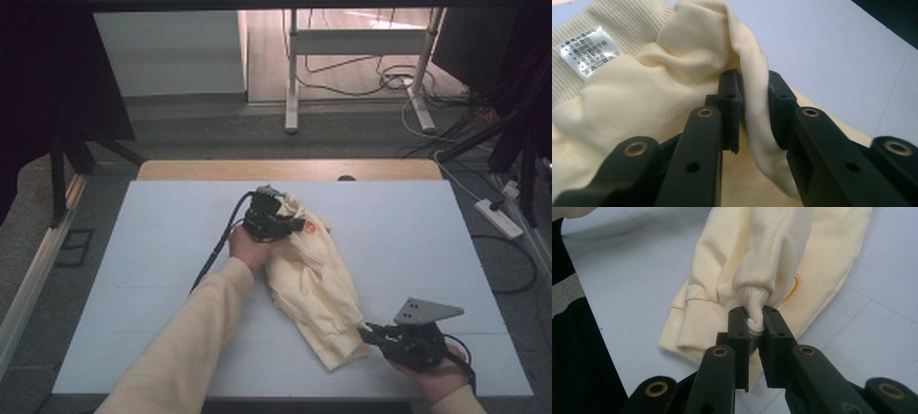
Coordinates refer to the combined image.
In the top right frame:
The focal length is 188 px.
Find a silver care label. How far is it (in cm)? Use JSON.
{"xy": [588, 52], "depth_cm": 13.6}
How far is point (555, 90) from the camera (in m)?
0.12
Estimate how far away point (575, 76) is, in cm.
13.0
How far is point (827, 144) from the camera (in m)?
0.06
